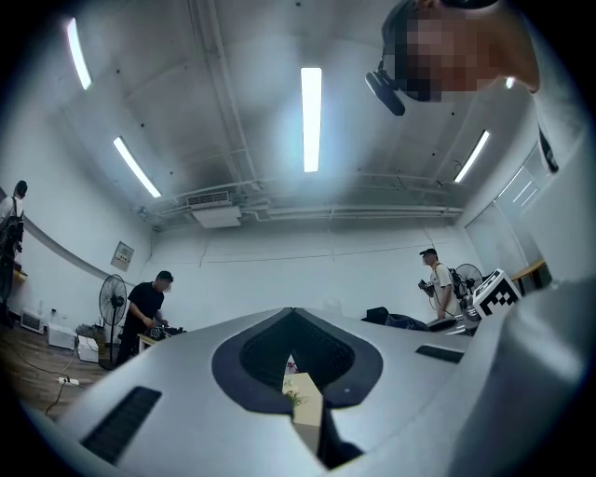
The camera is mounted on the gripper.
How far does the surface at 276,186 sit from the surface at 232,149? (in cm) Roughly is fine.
roughly 112 cm
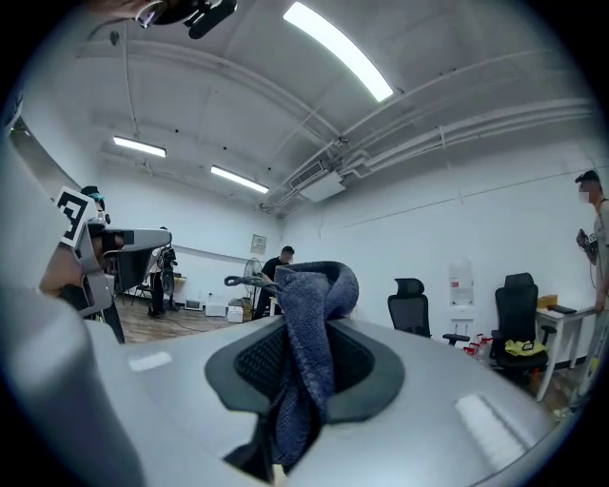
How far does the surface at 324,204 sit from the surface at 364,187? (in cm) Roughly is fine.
roughly 108 cm
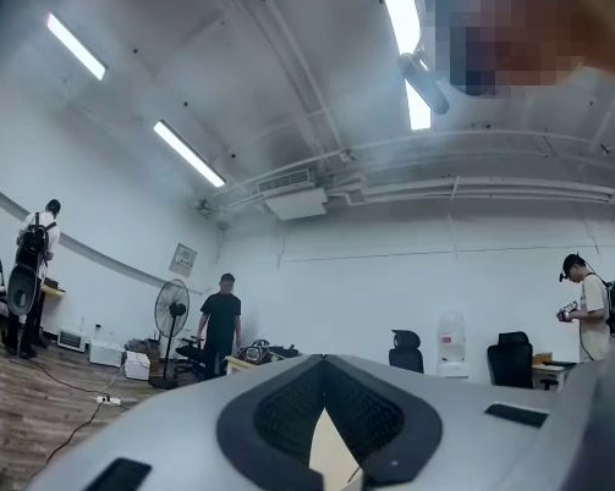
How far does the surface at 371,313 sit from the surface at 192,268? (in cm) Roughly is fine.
roughly 361 cm
